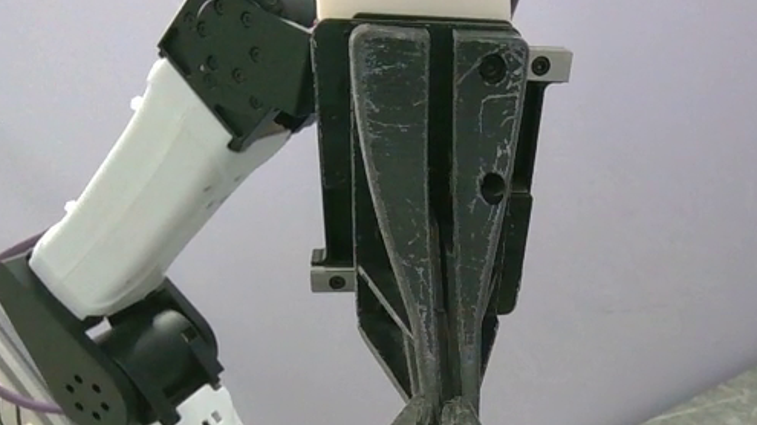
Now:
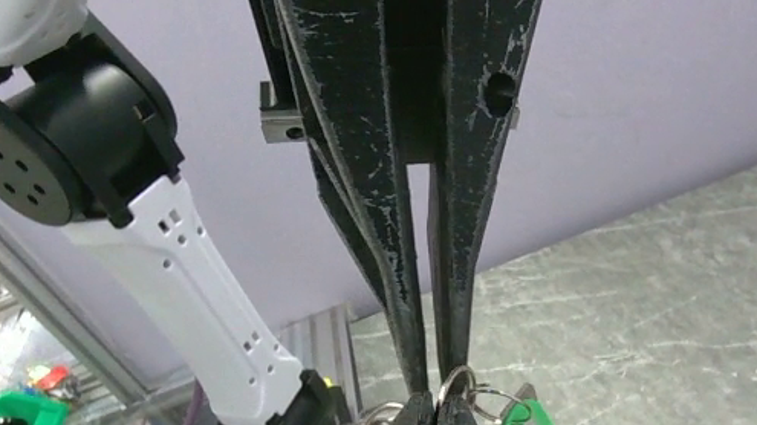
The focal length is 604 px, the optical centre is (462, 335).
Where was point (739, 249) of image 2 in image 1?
out of view
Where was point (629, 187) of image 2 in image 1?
[687, 372]
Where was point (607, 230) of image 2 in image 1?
[671, 415]
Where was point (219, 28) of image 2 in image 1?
[297, 271]
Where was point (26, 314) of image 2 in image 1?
out of view
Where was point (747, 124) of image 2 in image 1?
out of view
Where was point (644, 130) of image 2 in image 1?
[690, 317]
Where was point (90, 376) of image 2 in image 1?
out of view
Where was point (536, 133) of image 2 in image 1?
[584, 331]
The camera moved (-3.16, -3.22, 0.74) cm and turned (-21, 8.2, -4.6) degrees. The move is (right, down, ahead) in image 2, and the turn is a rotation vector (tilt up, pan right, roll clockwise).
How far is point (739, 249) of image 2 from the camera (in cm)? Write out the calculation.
Match in image 1: out of view, so can't triangulate
Depth by eye ≈ 68.2 cm
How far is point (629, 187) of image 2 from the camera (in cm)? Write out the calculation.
Match in image 1: (687, 372)
Lens distortion: small
Corrected for the turn = (687, 372) rotated by (21, -8.2, 4.6) degrees = (604, 163)
Disparity in x = 604 - 629 = -25 px
Pixels from centre = 604 - 462 = 142 px
Depth = (focal length · move right - pixels from centre · move ahead) / disparity = (604 · (-3.16) - 142 · 0.74) / (-25) = (-1908.64 - 105.08) / (-25) = -2013.72 / (-25) = 80.5 cm
